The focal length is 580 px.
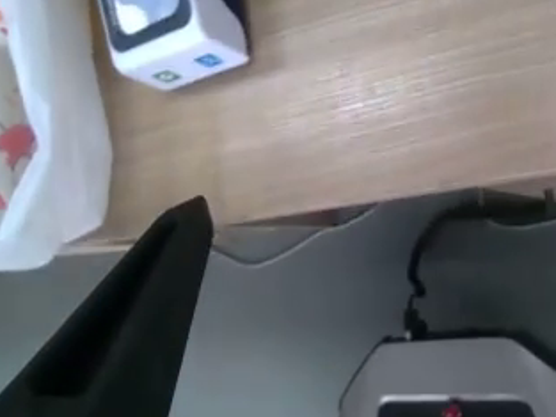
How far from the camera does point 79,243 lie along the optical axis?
0.494m

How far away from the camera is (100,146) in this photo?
0.472 metres

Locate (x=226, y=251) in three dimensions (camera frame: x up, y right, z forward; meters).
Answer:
(-0.089, -0.101, 1.246)

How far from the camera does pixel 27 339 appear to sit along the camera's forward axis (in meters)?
1.666

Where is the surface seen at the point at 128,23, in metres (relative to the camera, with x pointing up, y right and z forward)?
(0.122, -0.095, 0.418)

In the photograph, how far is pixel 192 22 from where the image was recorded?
382 mm

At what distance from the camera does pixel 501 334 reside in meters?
0.910

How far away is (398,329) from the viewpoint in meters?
1.002

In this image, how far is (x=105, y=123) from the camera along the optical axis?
0.478 meters

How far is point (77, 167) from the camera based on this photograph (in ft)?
1.526

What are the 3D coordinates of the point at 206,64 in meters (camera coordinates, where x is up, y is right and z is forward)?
(0.095, -0.044, 0.408)

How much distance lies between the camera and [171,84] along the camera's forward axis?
436 mm
